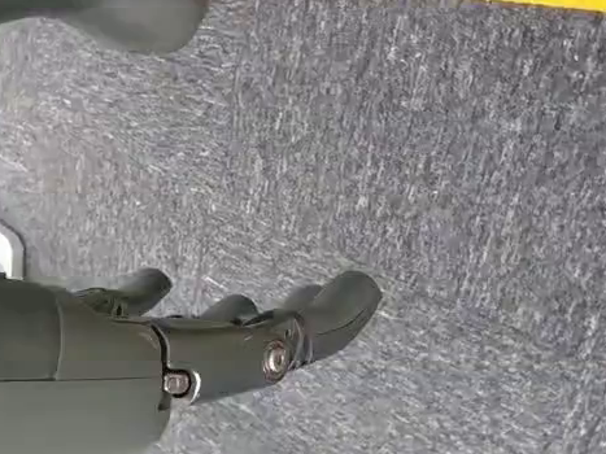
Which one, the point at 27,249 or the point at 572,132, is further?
the point at 27,249

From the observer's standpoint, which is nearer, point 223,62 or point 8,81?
point 223,62

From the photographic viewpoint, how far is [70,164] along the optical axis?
0.980 meters

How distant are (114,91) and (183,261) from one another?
0.297 metres

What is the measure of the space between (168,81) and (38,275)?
1.881 feet

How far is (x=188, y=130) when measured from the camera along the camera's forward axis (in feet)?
2.632

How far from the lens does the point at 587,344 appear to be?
0.563 meters

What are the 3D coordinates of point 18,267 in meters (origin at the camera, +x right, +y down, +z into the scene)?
(-0.613, 0.088, 1.137)

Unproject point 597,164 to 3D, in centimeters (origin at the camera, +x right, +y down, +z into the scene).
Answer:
(25.5, -5.5, 53.2)

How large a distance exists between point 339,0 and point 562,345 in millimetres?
425

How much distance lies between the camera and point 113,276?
96.7 cm

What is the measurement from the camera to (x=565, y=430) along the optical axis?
0.587 meters

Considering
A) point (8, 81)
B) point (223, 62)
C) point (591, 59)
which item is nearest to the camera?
point (591, 59)

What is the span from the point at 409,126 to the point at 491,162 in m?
0.092

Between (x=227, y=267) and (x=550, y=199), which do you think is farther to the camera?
(x=227, y=267)

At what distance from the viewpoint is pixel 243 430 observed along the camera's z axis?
0.846 m

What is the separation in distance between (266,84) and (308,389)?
15.95 inches

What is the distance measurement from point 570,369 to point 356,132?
0.323m

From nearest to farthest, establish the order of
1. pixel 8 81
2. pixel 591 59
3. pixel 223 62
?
pixel 591 59 → pixel 223 62 → pixel 8 81

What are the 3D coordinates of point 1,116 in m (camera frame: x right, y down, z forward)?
(-0.621, -0.231, 1.088)

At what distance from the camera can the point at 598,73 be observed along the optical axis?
1.699ft

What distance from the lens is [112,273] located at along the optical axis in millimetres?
968

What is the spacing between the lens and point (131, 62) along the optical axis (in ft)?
2.760
